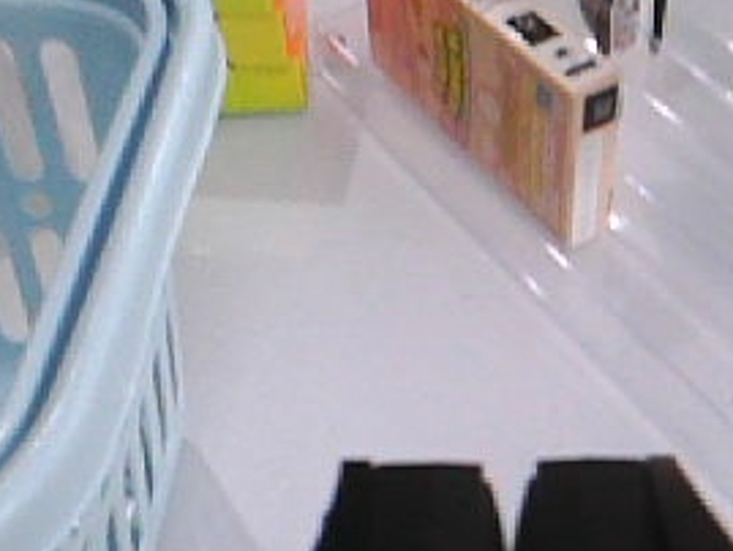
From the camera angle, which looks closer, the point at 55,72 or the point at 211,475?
the point at 55,72

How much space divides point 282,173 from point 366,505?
48.5 centimetres

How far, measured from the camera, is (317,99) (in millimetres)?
621

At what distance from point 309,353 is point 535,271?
0.097m

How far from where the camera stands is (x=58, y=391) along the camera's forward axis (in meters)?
0.267

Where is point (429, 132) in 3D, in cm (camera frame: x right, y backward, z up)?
(2.8, -59.7, 6.4)

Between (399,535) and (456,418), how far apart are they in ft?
1.276

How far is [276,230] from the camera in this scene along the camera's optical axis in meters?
0.563

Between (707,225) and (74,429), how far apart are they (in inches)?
13.81

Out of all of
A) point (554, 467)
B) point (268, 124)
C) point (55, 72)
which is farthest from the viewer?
point (268, 124)

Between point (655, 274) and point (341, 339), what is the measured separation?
0.128 metres

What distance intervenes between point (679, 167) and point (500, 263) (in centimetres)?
9.8

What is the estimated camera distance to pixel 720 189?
22.22 inches

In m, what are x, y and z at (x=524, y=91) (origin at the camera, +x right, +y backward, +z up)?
(0.061, -0.509, 0.071)

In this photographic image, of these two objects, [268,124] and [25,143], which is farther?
[268,124]

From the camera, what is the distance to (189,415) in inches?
19.63

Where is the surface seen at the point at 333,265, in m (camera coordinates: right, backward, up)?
(-0.013, -0.547, 0.004)

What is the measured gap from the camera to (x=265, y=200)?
1.893 feet

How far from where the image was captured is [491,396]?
0.495 meters

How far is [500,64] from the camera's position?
1.700ft

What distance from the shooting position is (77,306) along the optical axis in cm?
28.7

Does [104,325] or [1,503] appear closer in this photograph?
[1,503]

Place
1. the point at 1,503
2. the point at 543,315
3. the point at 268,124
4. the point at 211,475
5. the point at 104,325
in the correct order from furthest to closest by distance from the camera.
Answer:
the point at 268,124 → the point at 543,315 → the point at 211,475 → the point at 104,325 → the point at 1,503
